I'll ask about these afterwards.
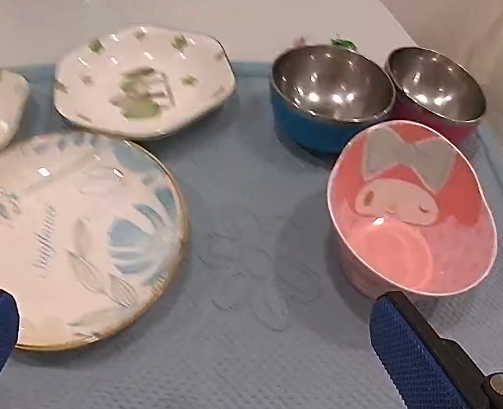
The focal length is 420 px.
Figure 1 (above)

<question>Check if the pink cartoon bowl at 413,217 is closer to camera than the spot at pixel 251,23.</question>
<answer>yes</answer>
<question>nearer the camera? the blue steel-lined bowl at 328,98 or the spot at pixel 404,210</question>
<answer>spot at pixel 404,210</answer>
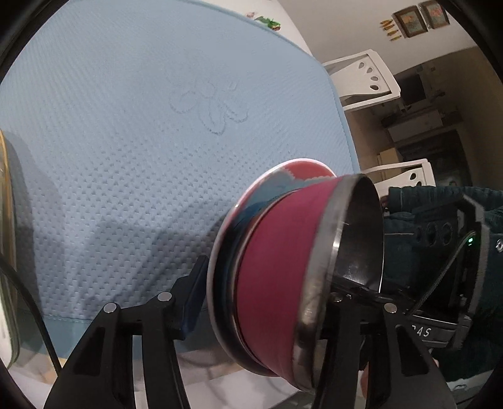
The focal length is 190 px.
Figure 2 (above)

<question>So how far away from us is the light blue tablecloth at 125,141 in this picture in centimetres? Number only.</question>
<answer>11</answer>
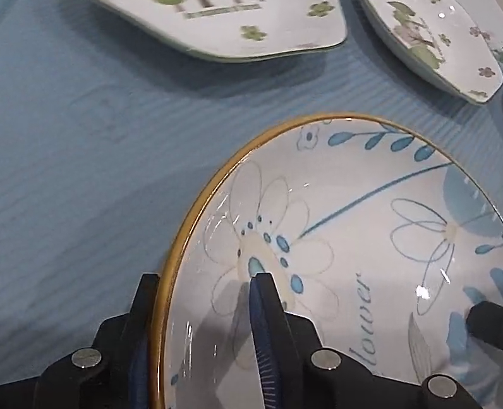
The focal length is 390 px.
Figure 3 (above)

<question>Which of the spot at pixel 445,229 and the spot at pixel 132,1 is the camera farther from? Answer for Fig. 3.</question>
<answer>spot at pixel 132,1</answer>
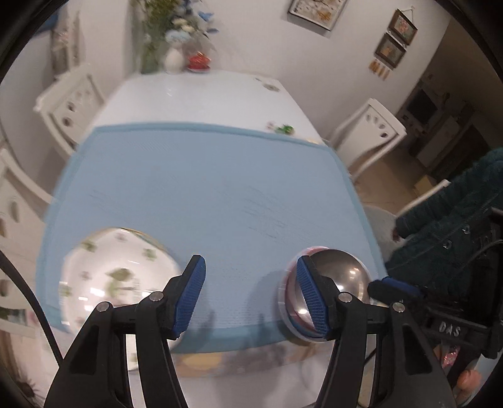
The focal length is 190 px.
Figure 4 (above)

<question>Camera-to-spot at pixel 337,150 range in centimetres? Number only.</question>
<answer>117</answer>
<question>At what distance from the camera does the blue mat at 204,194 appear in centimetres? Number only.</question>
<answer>35</answer>
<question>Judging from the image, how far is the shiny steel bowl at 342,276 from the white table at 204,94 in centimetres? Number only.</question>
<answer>67</answer>
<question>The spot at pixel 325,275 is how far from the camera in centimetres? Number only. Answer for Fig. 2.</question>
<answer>6</answer>
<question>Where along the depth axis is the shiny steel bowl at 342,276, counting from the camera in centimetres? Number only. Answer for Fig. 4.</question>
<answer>21</answer>
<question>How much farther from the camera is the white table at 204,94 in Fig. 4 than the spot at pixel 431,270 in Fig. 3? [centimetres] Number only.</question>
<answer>41</answer>
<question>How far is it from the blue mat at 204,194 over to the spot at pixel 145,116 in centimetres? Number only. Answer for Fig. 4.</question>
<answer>33</answer>
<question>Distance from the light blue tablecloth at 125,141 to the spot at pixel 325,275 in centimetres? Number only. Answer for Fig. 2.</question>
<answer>15</answer>
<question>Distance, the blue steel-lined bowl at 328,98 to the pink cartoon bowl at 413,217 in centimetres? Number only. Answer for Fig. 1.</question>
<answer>15</answer>
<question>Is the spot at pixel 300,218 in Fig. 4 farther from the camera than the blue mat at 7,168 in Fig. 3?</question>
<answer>yes</answer>
